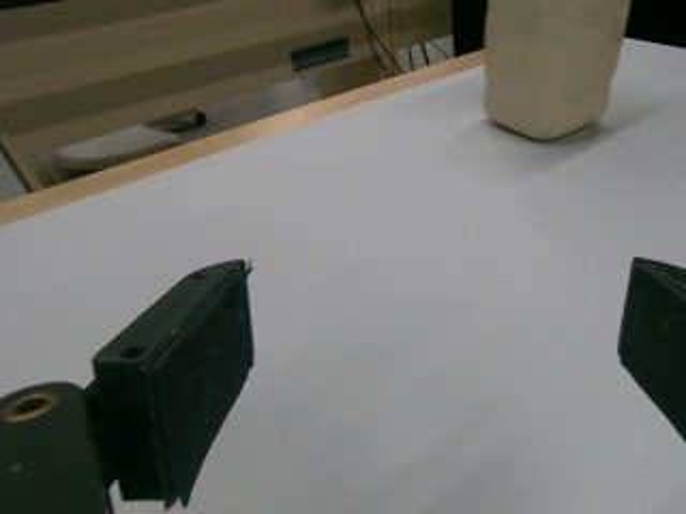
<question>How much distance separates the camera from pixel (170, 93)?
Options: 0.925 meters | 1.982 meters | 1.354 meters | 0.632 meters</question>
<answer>1.354 meters</answer>
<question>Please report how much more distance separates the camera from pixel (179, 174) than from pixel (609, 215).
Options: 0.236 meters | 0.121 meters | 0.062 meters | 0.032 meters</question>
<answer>0.121 meters</answer>
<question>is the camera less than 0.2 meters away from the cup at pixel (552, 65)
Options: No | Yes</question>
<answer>No</answer>
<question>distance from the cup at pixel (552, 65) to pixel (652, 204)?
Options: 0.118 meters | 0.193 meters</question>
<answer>0.118 meters</answer>
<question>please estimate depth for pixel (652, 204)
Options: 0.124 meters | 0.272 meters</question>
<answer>0.272 meters</answer>
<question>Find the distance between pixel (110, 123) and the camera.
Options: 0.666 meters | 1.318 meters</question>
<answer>1.318 meters</answer>
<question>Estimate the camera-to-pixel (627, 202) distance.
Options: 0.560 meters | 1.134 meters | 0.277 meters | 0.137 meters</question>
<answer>0.277 meters</answer>
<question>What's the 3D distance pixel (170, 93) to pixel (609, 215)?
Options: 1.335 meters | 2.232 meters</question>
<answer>1.335 meters</answer>
